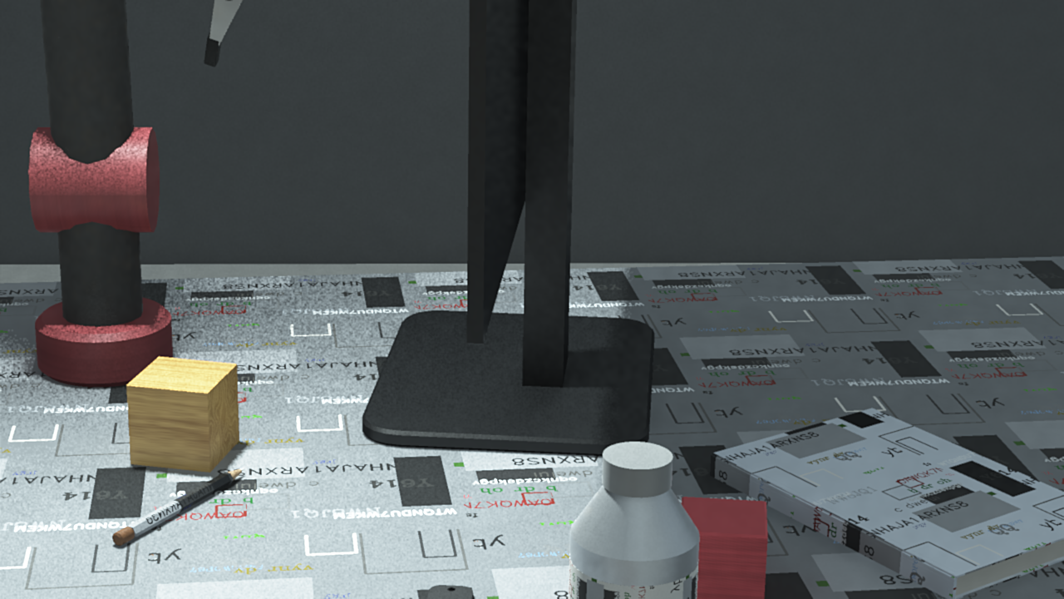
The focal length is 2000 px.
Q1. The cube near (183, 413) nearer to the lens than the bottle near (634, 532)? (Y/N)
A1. N

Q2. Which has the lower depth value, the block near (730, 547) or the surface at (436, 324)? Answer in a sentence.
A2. Of the two, the block near (730, 547) and the surface at (436, 324), the one nearest the camera is the block near (730, 547).

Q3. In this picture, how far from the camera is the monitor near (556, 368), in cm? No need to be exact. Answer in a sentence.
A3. Seen from the camera, the monitor near (556, 368) lies at a depth of 123 cm.

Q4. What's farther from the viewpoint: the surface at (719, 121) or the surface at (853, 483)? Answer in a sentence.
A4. For the surface at (719, 121) versus the surface at (853, 483), the deeper object is the surface at (719, 121).

